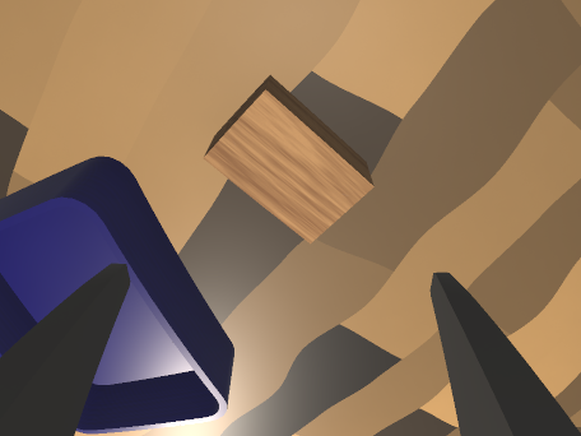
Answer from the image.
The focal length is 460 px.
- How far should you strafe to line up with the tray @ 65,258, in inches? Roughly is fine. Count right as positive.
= -5
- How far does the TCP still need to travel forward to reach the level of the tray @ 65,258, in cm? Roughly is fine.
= 10
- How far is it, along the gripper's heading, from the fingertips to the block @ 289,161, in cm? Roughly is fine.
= 8
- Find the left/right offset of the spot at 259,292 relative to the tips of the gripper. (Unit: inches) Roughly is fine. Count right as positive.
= -1
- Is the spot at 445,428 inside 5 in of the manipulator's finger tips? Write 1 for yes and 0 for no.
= 0
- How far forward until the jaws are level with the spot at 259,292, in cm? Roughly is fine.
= 11
